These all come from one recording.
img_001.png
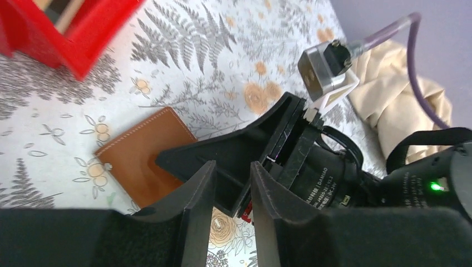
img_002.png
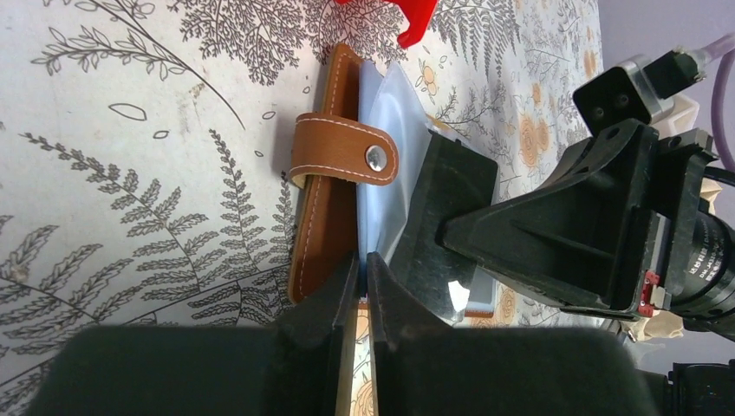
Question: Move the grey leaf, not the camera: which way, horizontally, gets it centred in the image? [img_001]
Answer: right

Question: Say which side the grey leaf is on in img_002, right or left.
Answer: left

